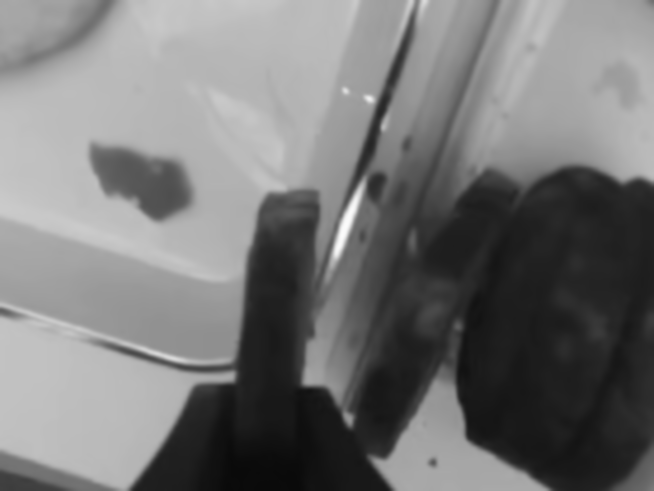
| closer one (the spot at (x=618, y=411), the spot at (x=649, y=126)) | The spot at (x=618, y=411) |
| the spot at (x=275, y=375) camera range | 3.9 inches |
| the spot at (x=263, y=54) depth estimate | 7.2 inches |
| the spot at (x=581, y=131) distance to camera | 7.4 inches |
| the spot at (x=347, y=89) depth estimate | 7.3 inches |
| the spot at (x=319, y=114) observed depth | 7.4 inches |
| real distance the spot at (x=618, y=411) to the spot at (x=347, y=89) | 3.3 inches |
